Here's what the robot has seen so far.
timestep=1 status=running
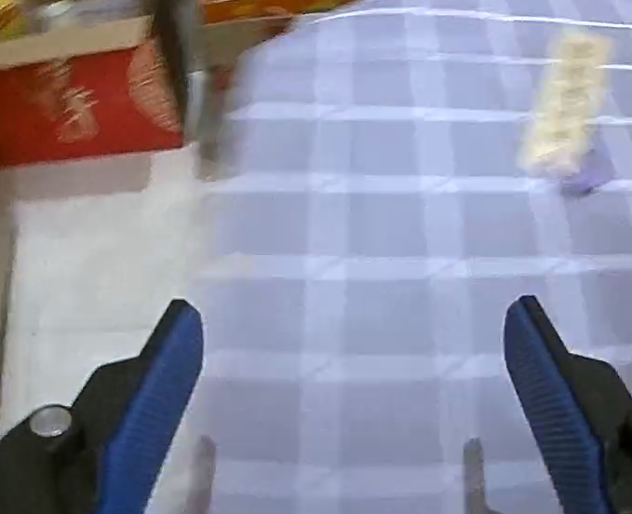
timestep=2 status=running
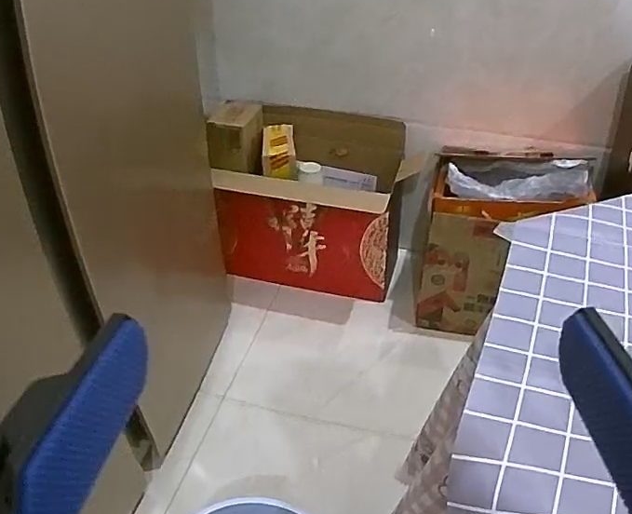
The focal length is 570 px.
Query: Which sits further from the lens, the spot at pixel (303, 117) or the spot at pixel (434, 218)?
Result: the spot at pixel (303, 117)
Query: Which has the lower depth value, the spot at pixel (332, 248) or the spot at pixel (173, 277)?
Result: the spot at pixel (173, 277)
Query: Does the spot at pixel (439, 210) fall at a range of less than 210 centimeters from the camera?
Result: yes
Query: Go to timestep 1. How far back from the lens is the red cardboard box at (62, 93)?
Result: approximately 93.3 centimeters
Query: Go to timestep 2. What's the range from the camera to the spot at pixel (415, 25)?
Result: approximately 118.4 centimeters
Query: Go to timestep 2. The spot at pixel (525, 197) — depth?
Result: approximately 109.5 centimeters
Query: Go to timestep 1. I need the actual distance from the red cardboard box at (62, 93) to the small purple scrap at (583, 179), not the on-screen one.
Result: approximately 96.1 centimeters
